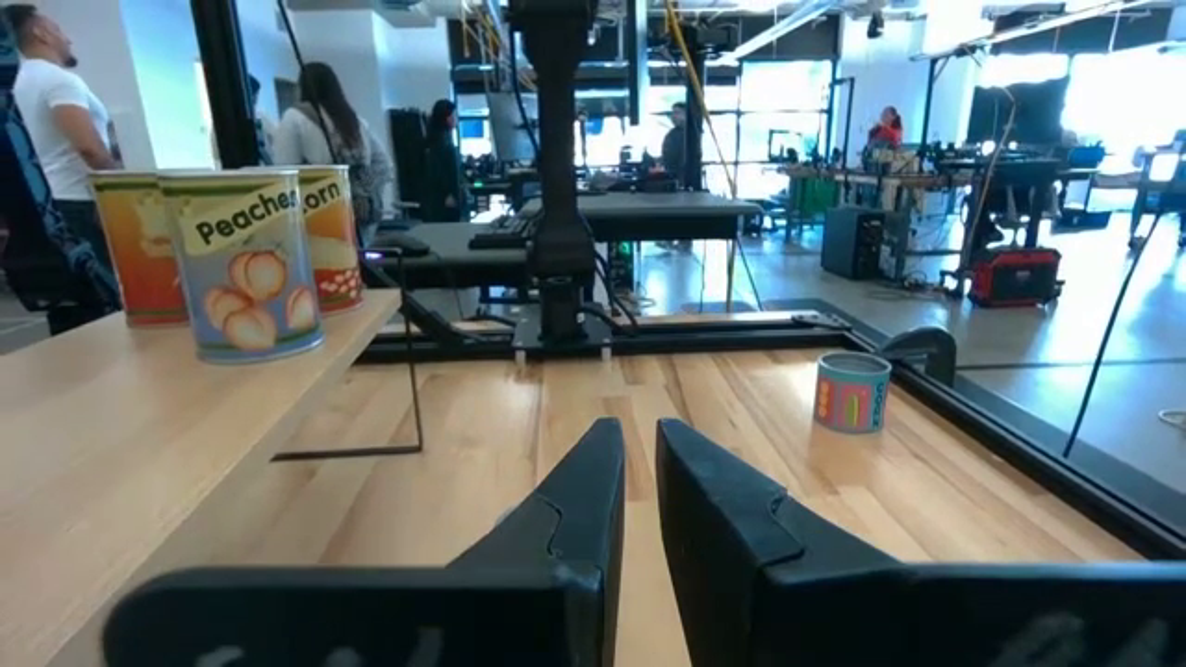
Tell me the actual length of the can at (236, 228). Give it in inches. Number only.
3.8

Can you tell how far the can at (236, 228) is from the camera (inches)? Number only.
11.8

